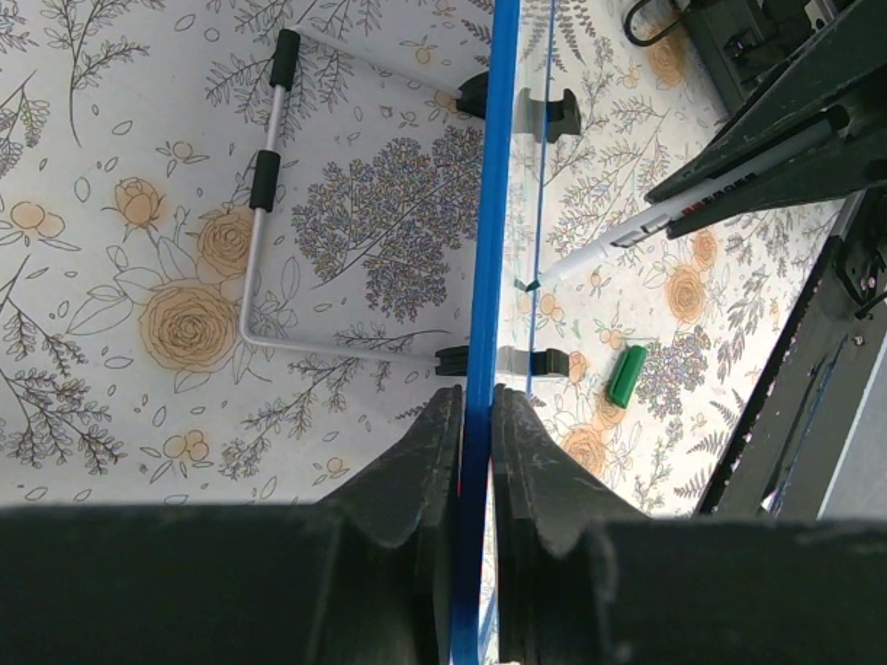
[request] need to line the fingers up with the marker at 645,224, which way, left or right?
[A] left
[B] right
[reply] B
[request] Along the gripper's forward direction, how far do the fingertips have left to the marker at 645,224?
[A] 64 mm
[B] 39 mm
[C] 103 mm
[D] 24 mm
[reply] C
